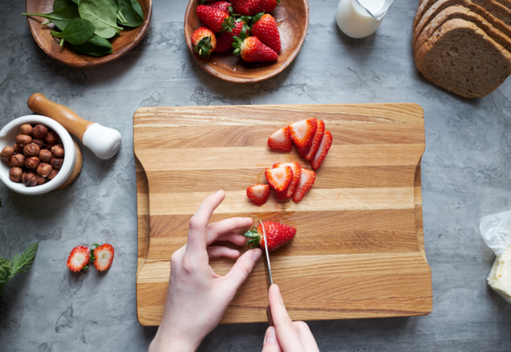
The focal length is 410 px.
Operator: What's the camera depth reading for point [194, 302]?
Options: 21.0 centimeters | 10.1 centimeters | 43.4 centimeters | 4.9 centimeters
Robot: 43.4 centimeters
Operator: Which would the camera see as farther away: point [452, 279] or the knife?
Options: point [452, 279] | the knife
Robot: point [452, 279]
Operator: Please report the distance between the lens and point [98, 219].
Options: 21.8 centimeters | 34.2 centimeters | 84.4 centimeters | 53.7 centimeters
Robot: 53.7 centimeters
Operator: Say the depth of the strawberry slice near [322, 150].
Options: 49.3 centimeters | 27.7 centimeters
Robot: 49.3 centimeters
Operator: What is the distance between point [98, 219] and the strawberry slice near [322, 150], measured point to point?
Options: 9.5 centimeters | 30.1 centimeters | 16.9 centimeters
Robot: 30.1 centimeters
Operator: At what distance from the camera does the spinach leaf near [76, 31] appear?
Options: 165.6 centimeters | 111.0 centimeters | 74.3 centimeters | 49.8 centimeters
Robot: 49.8 centimeters
